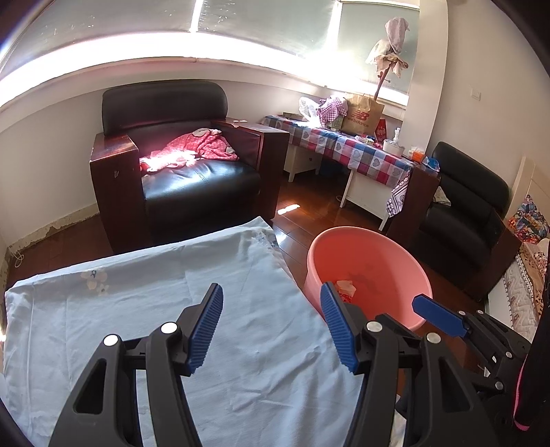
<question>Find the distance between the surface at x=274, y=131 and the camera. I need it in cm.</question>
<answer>Around 93.7 cm.</answer>
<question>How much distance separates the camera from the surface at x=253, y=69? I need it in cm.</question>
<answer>About 125.7 cm from the camera.</answer>
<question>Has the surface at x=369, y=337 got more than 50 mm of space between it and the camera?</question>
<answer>yep</answer>
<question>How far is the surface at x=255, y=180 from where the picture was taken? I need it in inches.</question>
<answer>Its depth is about 38.3 in.</answer>
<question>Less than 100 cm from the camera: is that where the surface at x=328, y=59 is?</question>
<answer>nope</answer>
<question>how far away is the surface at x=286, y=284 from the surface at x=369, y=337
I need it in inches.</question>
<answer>Looks like 8.6 in.</answer>
